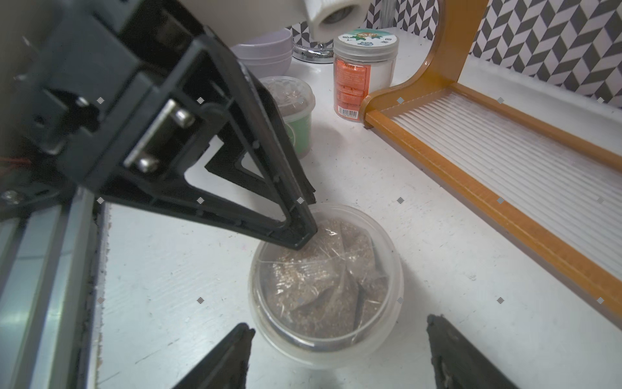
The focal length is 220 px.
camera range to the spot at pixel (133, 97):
7.1 centimetres
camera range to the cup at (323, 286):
10.9 centimetres
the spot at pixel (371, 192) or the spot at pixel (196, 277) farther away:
the spot at pixel (371, 192)
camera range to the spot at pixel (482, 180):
23.2 centimetres
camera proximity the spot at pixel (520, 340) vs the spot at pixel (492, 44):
the spot at pixel (520, 340)
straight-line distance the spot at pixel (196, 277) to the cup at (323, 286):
11.3 centimetres
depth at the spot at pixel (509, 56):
46.2 centimetres
